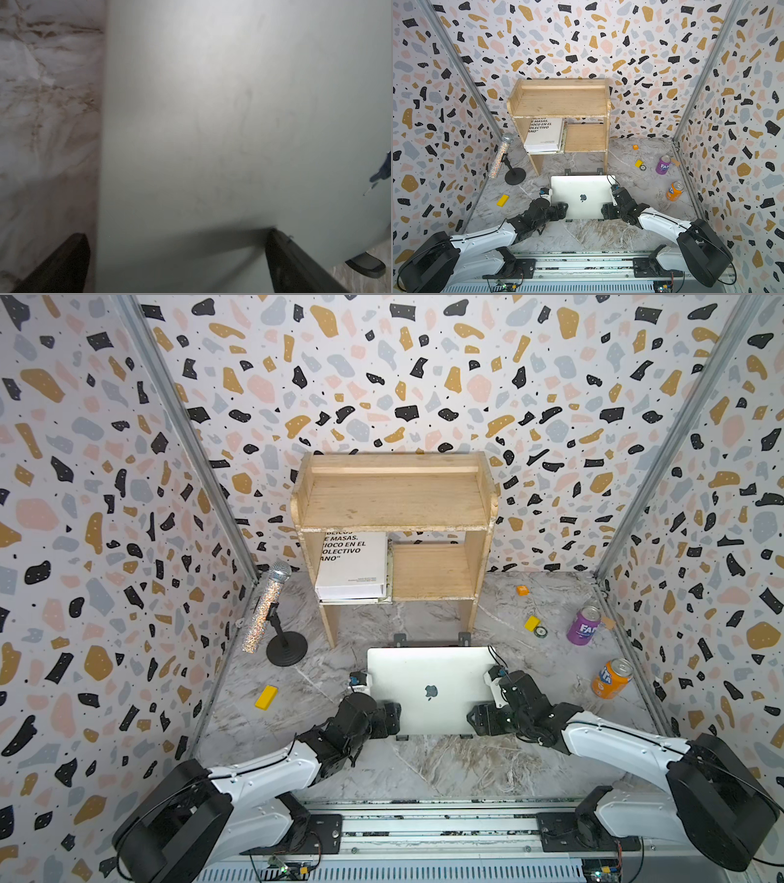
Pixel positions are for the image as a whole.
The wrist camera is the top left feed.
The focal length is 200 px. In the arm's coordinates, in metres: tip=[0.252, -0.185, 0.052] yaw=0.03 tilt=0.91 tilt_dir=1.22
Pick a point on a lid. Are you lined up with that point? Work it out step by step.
Lid: at (206, 96)
Where the gripper would land if it went straight down: (151, 234)
Offset right in the picture: about -0.019 m (as if seen from straight overhead; perspective puts the point's pixel right of the landing spot)
Offset up in the picture: about 0.040 m
Picture right, in the arm's axes = (cos(yaw), sin(yaw)) = (cos(0.03), sin(0.03)) = (1.000, 0.030)
Picture up, in the arm's axes = (-sin(yaw), cos(yaw)) = (-0.030, 1.000)
Move = offset right * picture right + offset up * picture up = -0.019 * (1.000, 0.030) + 0.040 * (-0.030, 1.000) = (-0.020, 0.039) m
Goal = tip + move = (0.252, -0.185) + (-0.020, 0.039) = (0.232, -0.146) m
Distance to move = sqrt((-0.020)^2 + 0.039^2) = 0.044 m
Lined up (within 0.02 m)? 0.044 >= 0.02, so no
